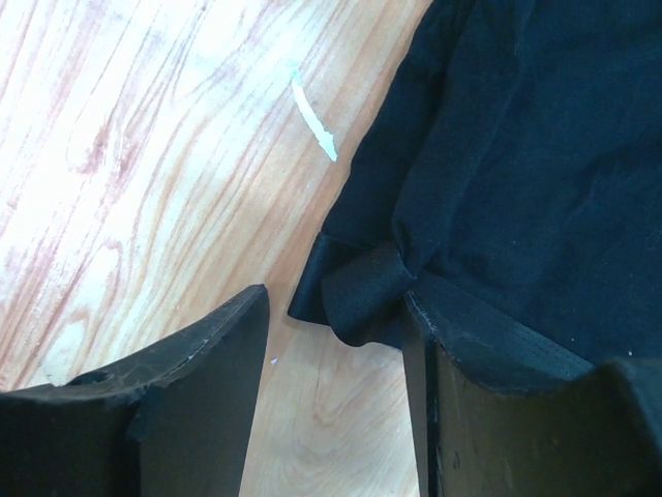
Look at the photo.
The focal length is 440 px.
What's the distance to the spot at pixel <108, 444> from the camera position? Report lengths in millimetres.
56 millimetres
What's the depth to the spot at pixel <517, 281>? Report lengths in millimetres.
169 millimetres
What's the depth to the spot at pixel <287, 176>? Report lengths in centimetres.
15 centimetres
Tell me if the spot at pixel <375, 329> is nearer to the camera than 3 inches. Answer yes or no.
no
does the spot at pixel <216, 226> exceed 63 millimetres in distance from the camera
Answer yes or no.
yes
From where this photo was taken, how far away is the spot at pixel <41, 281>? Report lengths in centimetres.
14 centimetres
